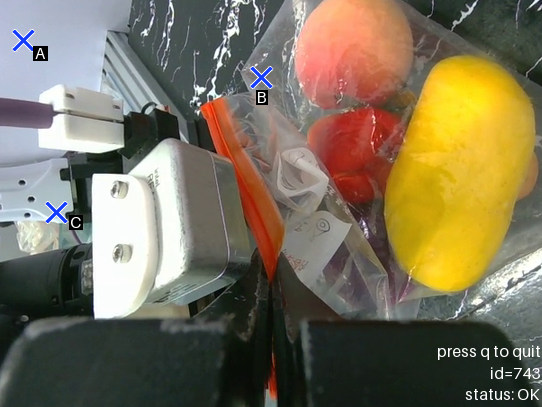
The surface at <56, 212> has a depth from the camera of 0.401 m.
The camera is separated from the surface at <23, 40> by 0.551 m.
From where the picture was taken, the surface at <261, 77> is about 0.351 m away.
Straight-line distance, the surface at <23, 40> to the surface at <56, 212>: 0.334 m.
